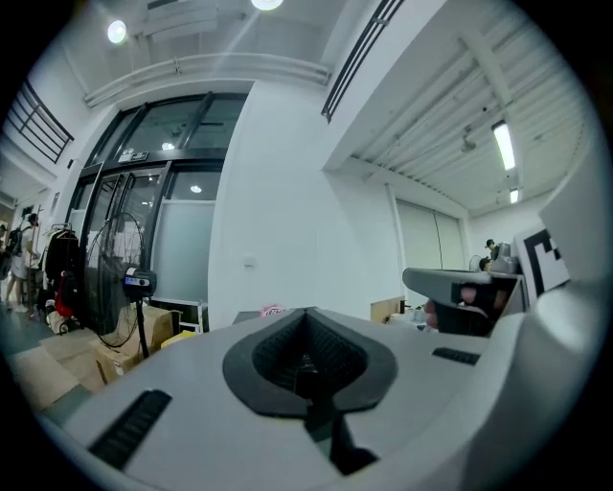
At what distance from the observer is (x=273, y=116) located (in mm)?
1689

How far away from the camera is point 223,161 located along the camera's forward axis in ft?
5.393

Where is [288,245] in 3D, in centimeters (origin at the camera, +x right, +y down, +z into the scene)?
(-17.3, 4.0, 141.7)

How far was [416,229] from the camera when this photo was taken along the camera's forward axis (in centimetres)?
244.5

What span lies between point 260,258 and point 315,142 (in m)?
1.723

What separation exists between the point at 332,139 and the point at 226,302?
2.007 meters

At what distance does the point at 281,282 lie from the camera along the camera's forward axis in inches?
52.29

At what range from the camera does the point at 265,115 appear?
5.429 ft

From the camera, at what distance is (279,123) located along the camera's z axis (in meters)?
1.688

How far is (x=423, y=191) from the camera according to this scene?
2356 millimetres

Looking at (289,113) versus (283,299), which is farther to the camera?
(289,113)

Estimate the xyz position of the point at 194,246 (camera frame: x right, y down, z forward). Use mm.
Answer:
(-1289, 58, 1433)

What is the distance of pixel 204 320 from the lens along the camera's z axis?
1.298 metres

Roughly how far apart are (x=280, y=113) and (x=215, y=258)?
2.199 metres

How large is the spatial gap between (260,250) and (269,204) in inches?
19.03

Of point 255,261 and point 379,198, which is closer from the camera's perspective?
point 255,261

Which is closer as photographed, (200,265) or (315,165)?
(200,265)

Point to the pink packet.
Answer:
(272, 312)
